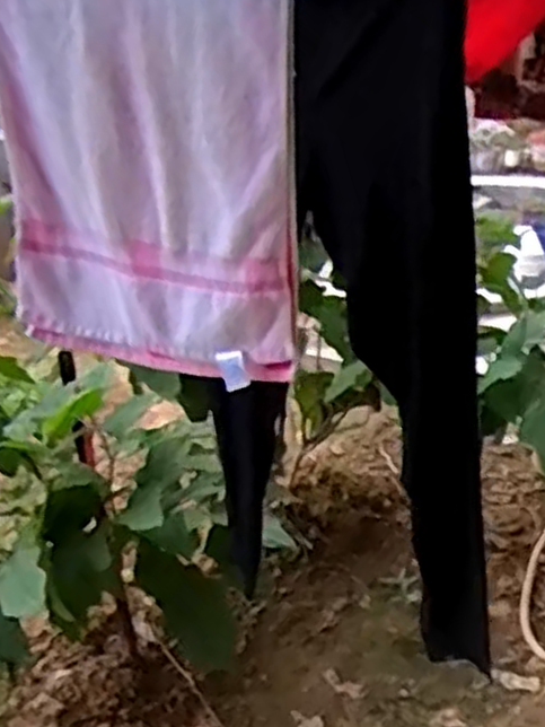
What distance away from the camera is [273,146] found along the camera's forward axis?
0.830 m

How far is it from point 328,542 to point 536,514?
2.136 ft

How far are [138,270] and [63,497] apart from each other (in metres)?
0.781

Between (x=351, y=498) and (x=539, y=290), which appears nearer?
(x=539, y=290)

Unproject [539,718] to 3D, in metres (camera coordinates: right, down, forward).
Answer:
(0.583, 0.773, 1.892)

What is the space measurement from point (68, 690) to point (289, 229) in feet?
4.987

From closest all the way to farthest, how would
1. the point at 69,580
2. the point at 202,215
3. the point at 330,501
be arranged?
1. the point at 202,215
2. the point at 69,580
3. the point at 330,501

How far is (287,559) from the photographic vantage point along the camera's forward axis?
8.015 feet

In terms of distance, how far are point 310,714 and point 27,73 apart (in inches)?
62.75

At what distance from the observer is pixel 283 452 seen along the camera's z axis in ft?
9.084

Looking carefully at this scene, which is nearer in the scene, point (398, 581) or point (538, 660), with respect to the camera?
point (538, 660)

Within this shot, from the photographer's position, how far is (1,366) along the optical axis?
1.939 metres

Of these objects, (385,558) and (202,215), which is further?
(385,558)

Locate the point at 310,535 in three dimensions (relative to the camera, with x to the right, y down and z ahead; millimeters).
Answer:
(110, 494, 2553)

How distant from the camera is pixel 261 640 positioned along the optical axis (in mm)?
2279

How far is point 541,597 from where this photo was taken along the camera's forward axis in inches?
91.45

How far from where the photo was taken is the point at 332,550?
2.522 m

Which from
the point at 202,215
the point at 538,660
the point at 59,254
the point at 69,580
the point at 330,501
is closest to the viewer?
the point at 202,215

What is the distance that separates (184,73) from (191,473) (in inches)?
44.50

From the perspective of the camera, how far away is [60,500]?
1603 mm

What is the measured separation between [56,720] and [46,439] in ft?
2.419

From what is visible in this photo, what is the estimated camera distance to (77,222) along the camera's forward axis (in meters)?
0.941

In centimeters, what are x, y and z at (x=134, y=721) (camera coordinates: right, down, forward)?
(-31.0, 80.5, 198.2)
